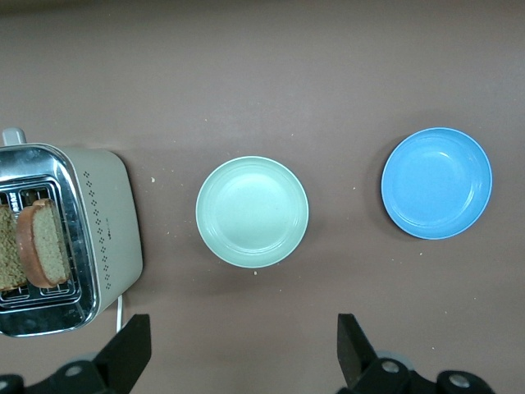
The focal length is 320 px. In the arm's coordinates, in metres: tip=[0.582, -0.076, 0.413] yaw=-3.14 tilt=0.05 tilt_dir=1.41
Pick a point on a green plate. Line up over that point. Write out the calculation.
Green plate: at (252, 201)
Where the gripper would land: (261, 204)
Offset right in the image ~ -0.016 m
Offset up in the image ~ 0.006 m
Image right, in the arm's axes = (cos(yaw), sin(yaw)) = (cos(-3.14), sin(-3.14)) = (-1.000, -0.002)
Image up, in the arm's axes = (-sin(yaw), cos(yaw)) = (0.002, -1.000)
Move = offset right * image right + offset up * image up = -0.016 * (-1.000, -0.002) + 0.006 * (0.002, -1.000) = (0.016, -0.006) m
Goal = tip + move = (0.582, -0.076) + (0.016, -0.006) = (0.598, -0.082) m
Length of the move = sqrt(0.016**2 + (-0.006)**2) = 0.017 m
Lined up before moving (within 0.02 m)? 0.017 < 0.02, so yes
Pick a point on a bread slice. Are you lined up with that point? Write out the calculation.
Bread slice: at (41, 241)
Where the gripper would land: (261, 204)
Offset right in the image ~ -0.255 m
Offset up in the image ~ -0.009 m
Image right, in the arm's axes = (cos(yaw), sin(yaw)) = (cos(-3.14), sin(-3.14)) = (-1.000, -0.002)
Image up, in the arm's axes = (-sin(yaw), cos(yaw)) = (0.002, -1.000)
Move = offset right * image right + offset up * image up = -0.255 * (-1.000, -0.002) + (-0.009) * (0.002, -1.000) = (0.255, 0.010) m
Goal = tip + move = (0.582, -0.076) + (0.255, 0.010) = (0.837, -0.066) m
Length of the move = sqrt(0.255**2 + 0.010**2) = 0.255 m
Lined up (within 0.02 m)? 0.255 >= 0.02, so no
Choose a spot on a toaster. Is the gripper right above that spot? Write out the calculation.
Toaster: at (86, 182)
Where the gripper would land: (261, 204)
Offset right in the image ~ -0.231 m
Offset up in the image ~ 0.055 m
Image right, in the arm's axes = (cos(yaw), sin(yaw)) = (cos(-3.14), sin(-3.14)) = (-1.000, -0.002)
Image up, in the arm's axes = (-sin(yaw), cos(yaw)) = (0.002, -1.000)
Move = offset right * image right + offset up * image up = -0.231 * (-1.000, -0.002) + 0.055 * (0.002, -1.000) = (0.231, -0.055) m
Goal = tip + move = (0.582, -0.076) + (0.231, -0.055) = (0.813, -0.131) m
Length of the move = sqrt(0.231**2 + (-0.055)**2) = 0.237 m
Lined up (within 0.02 m)? 0.237 >= 0.02, so no
